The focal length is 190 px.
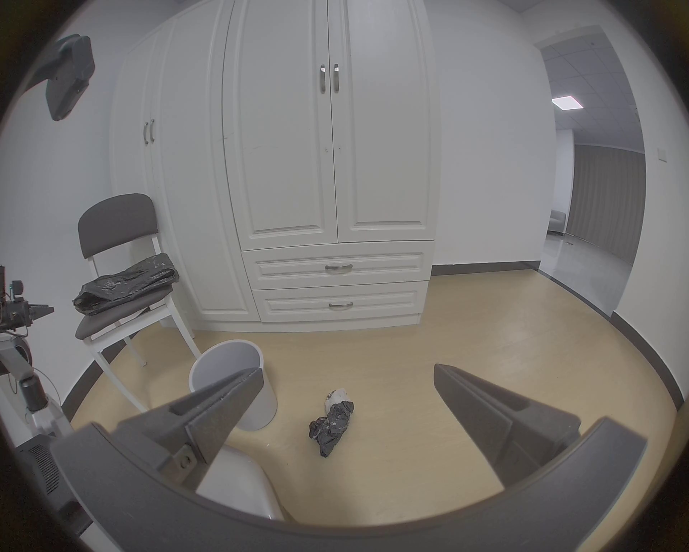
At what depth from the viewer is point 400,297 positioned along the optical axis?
824mm

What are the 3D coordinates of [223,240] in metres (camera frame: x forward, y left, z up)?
(0.673, 0.497, 0.149)

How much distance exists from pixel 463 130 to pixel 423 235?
0.988 meters

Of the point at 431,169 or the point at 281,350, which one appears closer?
the point at 431,169

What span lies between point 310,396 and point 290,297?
0.417 meters

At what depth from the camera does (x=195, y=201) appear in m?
0.594

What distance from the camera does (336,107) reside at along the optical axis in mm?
487

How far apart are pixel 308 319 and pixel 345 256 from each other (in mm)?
362

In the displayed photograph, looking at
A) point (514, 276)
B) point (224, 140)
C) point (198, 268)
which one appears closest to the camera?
point (224, 140)

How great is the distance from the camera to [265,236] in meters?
0.679

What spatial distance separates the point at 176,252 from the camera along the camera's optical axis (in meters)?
0.679

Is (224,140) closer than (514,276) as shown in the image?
Yes

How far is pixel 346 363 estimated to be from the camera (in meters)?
0.726

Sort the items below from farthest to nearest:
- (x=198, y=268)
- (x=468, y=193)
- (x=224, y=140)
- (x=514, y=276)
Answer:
(x=514, y=276) > (x=468, y=193) > (x=198, y=268) > (x=224, y=140)

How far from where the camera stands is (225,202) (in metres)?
0.609

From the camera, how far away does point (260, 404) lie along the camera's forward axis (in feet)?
1.434

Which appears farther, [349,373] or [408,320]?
[408,320]

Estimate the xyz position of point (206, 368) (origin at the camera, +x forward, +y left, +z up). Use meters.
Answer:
(0.462, 0.429, -0.286)

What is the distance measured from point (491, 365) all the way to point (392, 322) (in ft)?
1.660

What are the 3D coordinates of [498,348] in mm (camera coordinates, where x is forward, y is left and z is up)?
(693, -741, -341)

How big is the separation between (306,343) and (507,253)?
1795 mm

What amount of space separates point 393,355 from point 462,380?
759 millimetres

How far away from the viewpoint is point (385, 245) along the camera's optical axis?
71.2 centimetres
